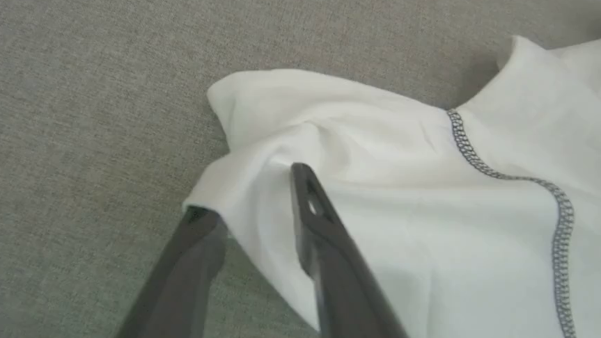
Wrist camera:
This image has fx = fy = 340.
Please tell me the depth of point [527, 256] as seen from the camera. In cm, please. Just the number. 18.3
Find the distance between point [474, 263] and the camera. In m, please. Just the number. 0.173
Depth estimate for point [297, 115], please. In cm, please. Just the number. 15.3
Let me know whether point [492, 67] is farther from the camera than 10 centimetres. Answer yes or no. Yes.
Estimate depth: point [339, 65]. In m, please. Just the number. 0.180
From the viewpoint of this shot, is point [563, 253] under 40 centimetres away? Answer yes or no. Yes.
